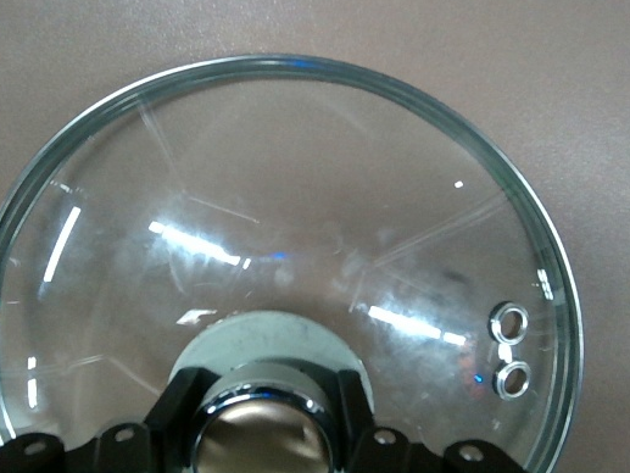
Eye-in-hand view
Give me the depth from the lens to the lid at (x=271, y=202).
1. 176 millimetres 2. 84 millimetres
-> 1. 176 millimetres
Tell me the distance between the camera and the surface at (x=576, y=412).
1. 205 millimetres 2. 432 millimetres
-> 1. 205 millimetres
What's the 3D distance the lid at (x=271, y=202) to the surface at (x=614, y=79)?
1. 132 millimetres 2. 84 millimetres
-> 1. 132 millimetres
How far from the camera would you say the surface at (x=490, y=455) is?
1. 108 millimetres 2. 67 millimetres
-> 1. 108 millimetres
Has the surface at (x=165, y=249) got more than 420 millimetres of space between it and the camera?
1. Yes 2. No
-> 2. No
